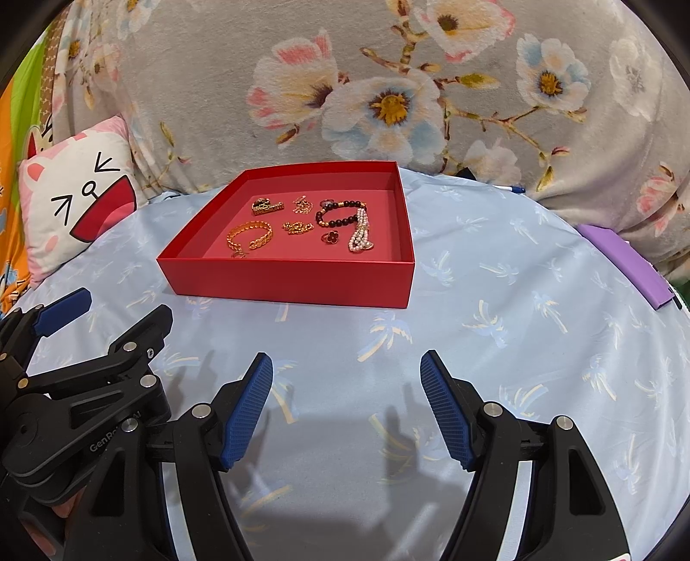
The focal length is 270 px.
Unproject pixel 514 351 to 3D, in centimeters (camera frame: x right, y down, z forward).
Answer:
(13.4, 4.9, 17.9)

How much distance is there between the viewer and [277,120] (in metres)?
0.415

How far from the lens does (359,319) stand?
8.49 inches

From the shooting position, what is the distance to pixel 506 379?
0.526 feet

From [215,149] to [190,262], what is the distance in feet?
1.299

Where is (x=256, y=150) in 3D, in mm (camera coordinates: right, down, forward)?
(-183, -283, 468)

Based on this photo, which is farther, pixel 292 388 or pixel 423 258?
pixel 423 258

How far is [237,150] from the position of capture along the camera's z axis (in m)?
0.467

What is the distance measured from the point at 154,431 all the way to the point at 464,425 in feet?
0.322

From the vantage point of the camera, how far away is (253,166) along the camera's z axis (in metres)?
0.497

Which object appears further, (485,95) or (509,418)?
(485,95)

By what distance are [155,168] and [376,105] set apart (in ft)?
1.767

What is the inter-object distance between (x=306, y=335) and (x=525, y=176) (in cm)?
51.1

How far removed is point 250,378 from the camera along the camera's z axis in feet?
0.297

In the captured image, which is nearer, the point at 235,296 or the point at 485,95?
the point at 235,296

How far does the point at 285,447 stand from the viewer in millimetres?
133

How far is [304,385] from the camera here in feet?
0.551
